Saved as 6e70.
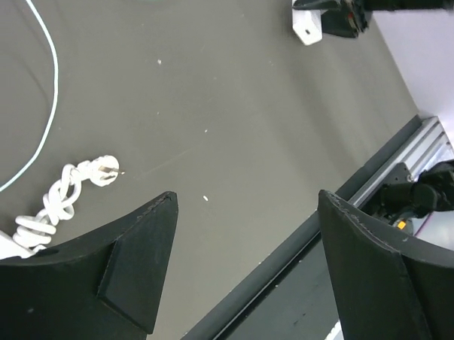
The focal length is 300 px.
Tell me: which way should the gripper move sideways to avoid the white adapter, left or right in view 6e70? left
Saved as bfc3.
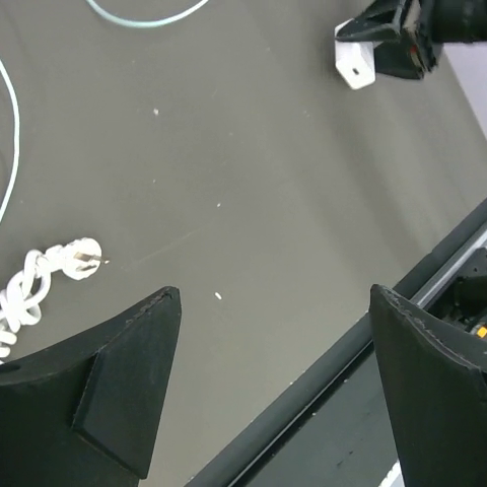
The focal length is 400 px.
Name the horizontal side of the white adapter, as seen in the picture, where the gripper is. left
